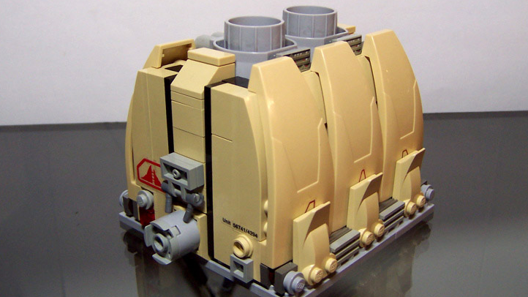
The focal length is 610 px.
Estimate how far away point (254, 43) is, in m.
0.216
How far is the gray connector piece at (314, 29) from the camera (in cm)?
24.7
